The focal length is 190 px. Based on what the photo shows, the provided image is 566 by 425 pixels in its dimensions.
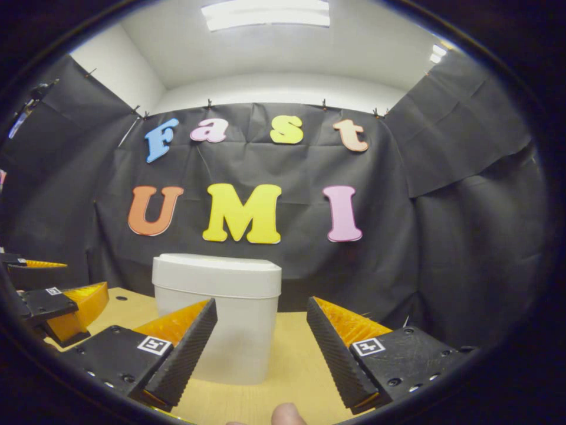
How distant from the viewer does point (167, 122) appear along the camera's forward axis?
95.8 centimetres

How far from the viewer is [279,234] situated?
792 millimetres

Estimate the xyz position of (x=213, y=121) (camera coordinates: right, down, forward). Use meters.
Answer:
(-0.416, -0.650, 0.972)

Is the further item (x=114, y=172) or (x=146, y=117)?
(x=146, y=117)

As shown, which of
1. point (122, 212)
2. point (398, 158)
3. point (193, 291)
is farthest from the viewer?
point (398, 158)

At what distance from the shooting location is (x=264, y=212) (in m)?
0.814

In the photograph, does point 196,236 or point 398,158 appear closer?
point 196,236

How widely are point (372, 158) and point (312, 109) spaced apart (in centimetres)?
52.2

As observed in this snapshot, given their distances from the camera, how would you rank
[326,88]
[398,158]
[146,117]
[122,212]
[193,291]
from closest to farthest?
1. [193,291]
2. [122,212]
3. [398,158]
4. [146,117]
5. [326,88]

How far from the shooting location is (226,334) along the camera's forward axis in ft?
0.656

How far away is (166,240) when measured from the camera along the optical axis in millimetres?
731

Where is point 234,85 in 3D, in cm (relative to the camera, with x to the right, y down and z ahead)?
(-46.6, -156.8, 151.7)

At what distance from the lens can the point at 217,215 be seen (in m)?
0.794

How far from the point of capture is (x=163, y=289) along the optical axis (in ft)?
0.632

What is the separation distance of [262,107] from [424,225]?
1.189 m

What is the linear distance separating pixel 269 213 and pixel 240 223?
0.453 feet

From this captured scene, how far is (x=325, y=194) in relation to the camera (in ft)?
2.768

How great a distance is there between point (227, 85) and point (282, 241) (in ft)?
6.426

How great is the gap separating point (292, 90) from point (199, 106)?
0.941 metres

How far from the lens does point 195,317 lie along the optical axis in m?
0.103

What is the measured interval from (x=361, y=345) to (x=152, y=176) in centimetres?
111.6

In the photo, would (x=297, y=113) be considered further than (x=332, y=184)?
Yes

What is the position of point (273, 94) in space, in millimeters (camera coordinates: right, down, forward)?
(-57, -1271, 1443)
